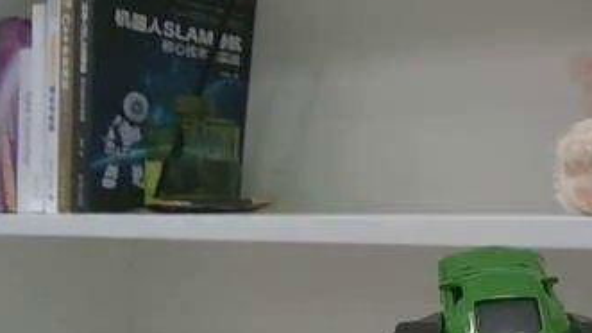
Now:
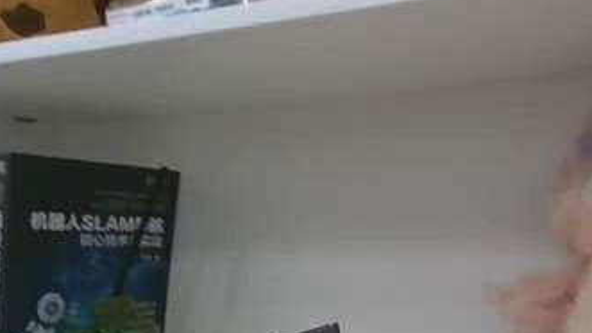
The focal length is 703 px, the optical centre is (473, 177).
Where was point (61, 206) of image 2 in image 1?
[144, 10]
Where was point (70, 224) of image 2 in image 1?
[152, 28]
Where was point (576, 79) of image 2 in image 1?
out of view
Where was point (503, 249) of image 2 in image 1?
[587, 45]
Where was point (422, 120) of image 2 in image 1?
out of view
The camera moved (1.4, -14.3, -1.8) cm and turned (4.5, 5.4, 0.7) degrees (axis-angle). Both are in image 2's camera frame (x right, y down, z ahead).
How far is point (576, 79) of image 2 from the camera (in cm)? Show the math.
In image 1: out of view, so can't triangulate
Estimated depth: about 67.7 cm
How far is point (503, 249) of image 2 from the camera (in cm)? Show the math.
In image 1: (587, 45)
Lens distortion: small
With the camera's turn undone = (587, 45) rotated by (-4.5, -5.4, -0.7) degrees = (518, 102)
Parallax in y = 102 - 249 = -147 px
Pixels from centre = 102 - 177 = -75 px
Depth = (focal length * move down - pixels from centre * move ahead) / parallax = (703 * (-14.3) - (-75) * (-1.8)) / (-147) = (-10052.9 - 135) / (-147) = -10187.9 / (-147) = 69.3 cm
